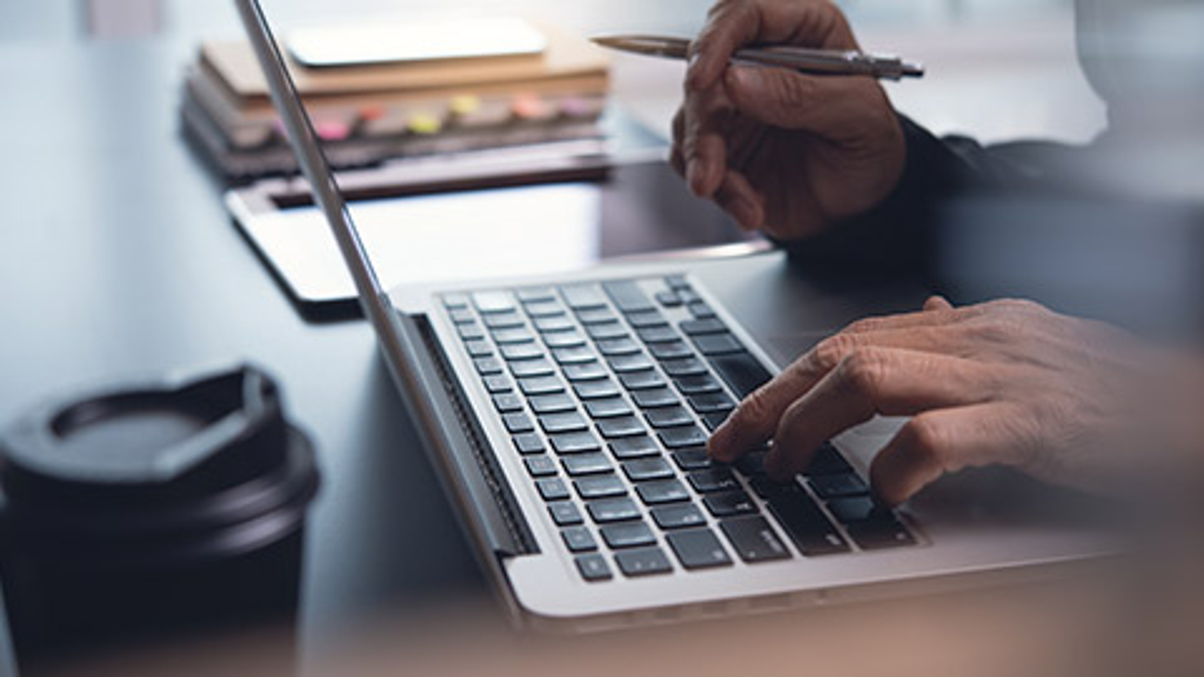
- Compare the pen at (778, 56) with the laptop key at (806, 522): which one is closer to the camera?
- the laptop key
- What's the z-distance of the laptop keyboard at (648, 432) from the camera? (Unit: cm) A rough figure will do.
- approximately 77 centimeters
- Of pixel (979, 502) and the smartphone at (415, 41), which lies nearer to the camera?
- pixel (979, 502)
- Can you tell me whether pixel (849, 374) or the stack of book at (392, 106) is closer to the camera?
- pixel (849, 374)
- If you measured straight from the pen at (778, 56) to the laptop key at (806, 522) with a ruler, what would you get? (Unit: cm) A rough figure will do.
- approximately 31 centimeters
- If you stretched a string from the laptop keyboard at (648, 432) straight to the stack of book at (392, 106), how long would it be? (Unit: cm) A rough figure will do.
- approximately 41 centimeters
- need distance the smartphone at (415, 41) to pixel (849, 374)
(Unit: cm) A rough figure will do.
- approximately 52 centimeters
